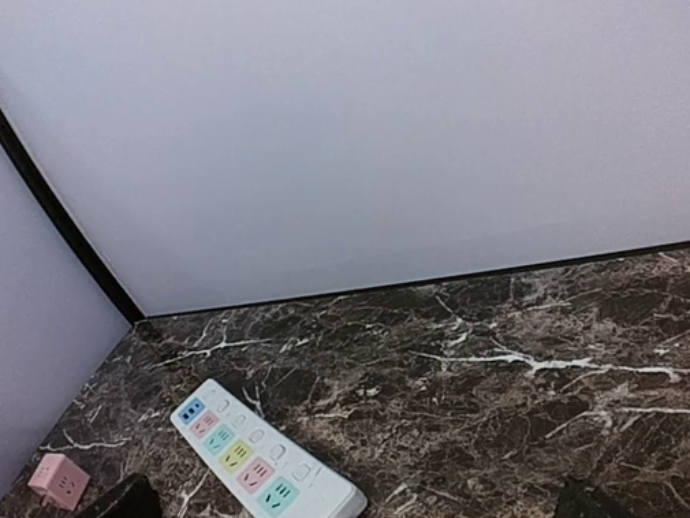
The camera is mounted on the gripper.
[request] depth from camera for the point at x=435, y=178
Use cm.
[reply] 52.3
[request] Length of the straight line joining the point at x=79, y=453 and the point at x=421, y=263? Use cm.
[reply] 60.4
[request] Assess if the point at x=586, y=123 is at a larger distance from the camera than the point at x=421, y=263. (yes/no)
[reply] No.
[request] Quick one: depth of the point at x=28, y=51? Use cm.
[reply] 62.8
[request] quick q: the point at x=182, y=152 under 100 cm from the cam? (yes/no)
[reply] Yes.
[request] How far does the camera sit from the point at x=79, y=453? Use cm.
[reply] 62.1
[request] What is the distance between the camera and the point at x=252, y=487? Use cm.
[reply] 39.5
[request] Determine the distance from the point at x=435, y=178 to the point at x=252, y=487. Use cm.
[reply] 38.1
